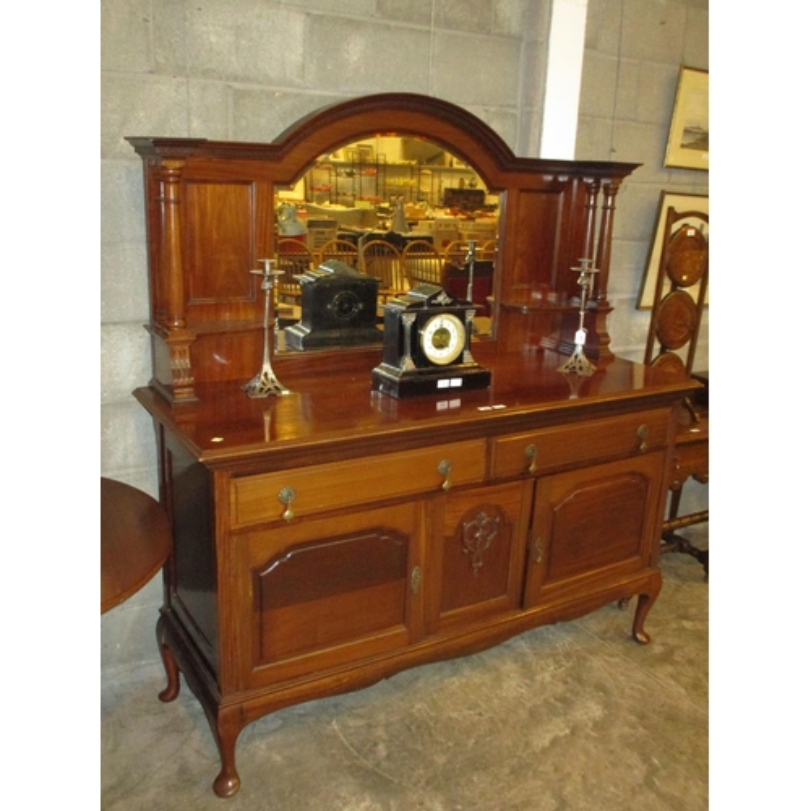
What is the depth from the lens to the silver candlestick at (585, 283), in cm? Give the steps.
Edges: (591, 259), (576, 376)
Physical size across the view: about 37.7 cm
Size in the image = sqrt((591 - 576)^2 + (376 - 259)^2) = 118 px
Focal length: about 790 px
Depth = focal length * physical size / size in the image = 790 * 37.7 / 118 = 252.4 cm
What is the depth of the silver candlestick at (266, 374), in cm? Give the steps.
Edges: (260, 260), (268, 397)
Physical size across the view: about 36.5 cm
Size in the image = sqrt((268 - 260)^2 + (397 - 260)^2) = 137 px
Depth = focal length * physical size / size in the image = 790 * 36.5 / 137 = 210.5 cm
